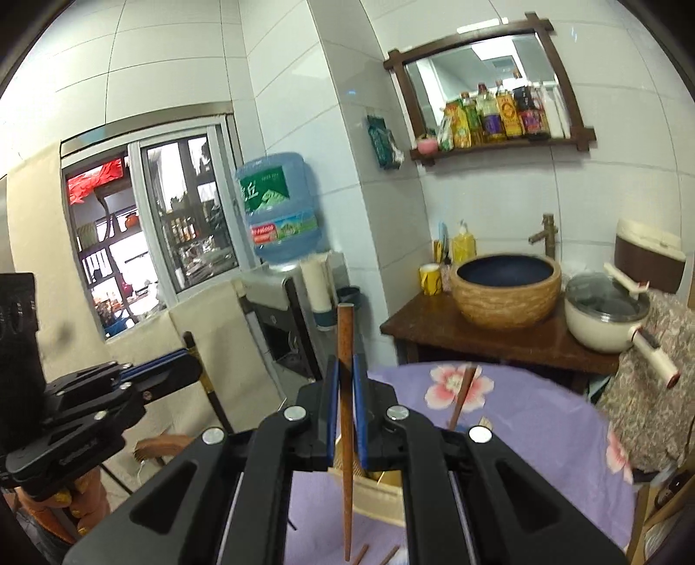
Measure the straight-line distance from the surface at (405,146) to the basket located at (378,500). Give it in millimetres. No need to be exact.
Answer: 1150 millimetres
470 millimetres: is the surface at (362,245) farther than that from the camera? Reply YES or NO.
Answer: YES
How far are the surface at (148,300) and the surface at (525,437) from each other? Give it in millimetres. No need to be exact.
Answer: 1232 millimetres
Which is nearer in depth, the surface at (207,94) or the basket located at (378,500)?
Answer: the basket located at (378,500)
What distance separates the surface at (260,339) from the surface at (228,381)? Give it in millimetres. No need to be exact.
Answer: 239 millimetres
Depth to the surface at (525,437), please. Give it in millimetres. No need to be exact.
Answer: 344 millimetres
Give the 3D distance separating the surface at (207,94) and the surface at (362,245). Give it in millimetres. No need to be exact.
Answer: 986 millimetres
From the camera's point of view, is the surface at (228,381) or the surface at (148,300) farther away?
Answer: the surface at (228,381)
